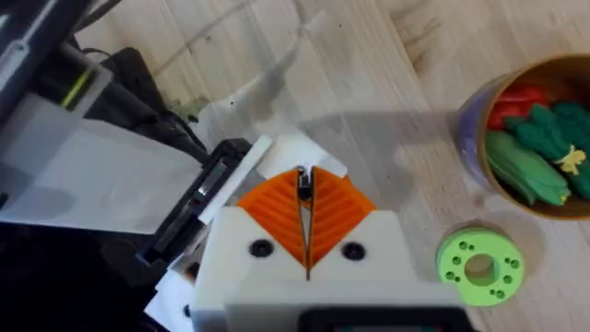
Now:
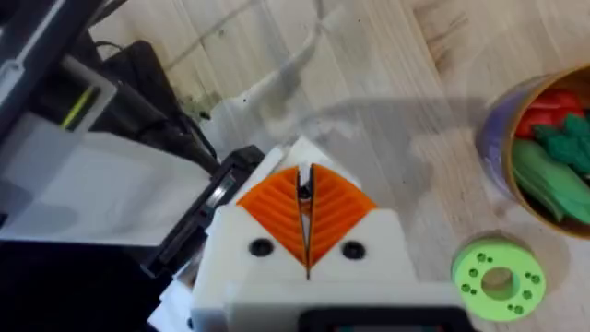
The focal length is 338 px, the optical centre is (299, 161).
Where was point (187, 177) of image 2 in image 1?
[179, 166]
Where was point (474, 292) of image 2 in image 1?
[458, 279]
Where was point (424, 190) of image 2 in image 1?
[407, 184]
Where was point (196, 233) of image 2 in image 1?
[190, 221]
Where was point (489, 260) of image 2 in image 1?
[471, 248]
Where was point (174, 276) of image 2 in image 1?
[169, 266]
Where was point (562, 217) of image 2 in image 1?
[534, 200]
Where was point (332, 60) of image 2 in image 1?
[315, 62]
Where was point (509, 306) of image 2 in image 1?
[491, 291]
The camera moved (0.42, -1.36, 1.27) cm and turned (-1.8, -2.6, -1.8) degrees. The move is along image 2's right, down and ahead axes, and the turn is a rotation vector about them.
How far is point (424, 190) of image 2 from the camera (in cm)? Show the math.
In image 1: (407, 184)
Lens distortion: small
Corrected for the turn = (407, 184) rotated by (1.8, 2.6, 1.8) degrees = (423, 177)
Disparity in y = 177 - 190 = -13 px
Pixels from centre = 177 - 161 = 16 px
Depth = (focal length * move down - pixels from centre * move ahead) / disparity = (338 * (-1.36) - 16 * 1.27) / (-13) = (-459.68 - 20.32) / (-13) = -480 / (-13) = 36.9 cm
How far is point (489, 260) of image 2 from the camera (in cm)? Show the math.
In image 1: (471, 248)
Lens distortion: small
Corrected for the turn = (471, 248) rotated by (1.8, 2.6, 1.8) degrees = (487, 244)
Disparity in y = 244 - 260 = -16 px
Pixels from centre = 244 - 161 = 83 px
Depth = (focal length * move down - pixels from centre * move ahead) / disparity = (338 * (-1.36) - 83 * 1.27) / (-16) = (-459.68 - 105.41) / (-16) = -565.09 / (-16) = 35.3 cm
